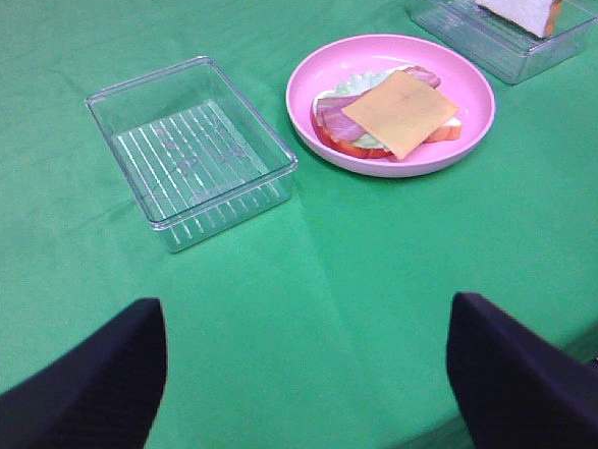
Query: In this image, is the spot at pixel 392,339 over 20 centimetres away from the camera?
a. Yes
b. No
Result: a. Yes
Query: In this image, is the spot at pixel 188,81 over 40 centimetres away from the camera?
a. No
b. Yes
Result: b. Yes
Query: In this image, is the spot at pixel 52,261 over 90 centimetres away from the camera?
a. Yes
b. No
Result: b. No
